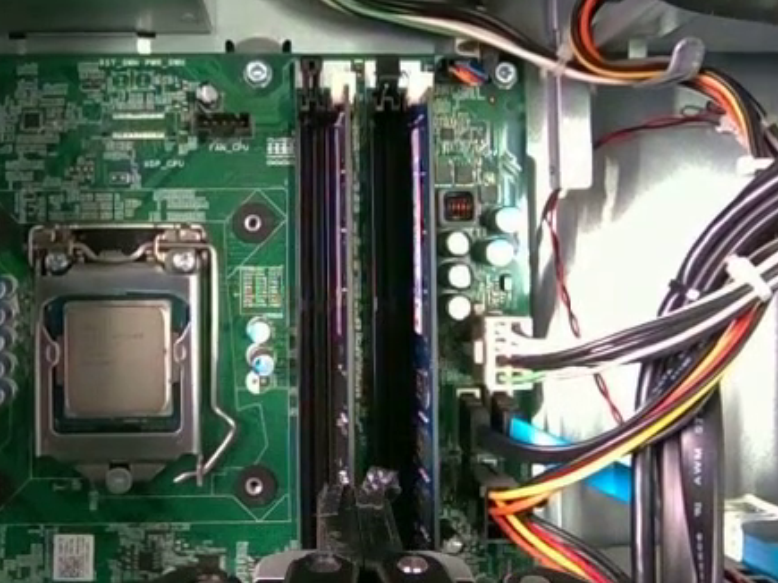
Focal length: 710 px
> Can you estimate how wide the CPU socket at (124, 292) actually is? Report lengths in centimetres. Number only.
4.9
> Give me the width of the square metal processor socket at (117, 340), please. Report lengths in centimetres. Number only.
2.9
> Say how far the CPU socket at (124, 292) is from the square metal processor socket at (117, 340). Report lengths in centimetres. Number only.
1.3
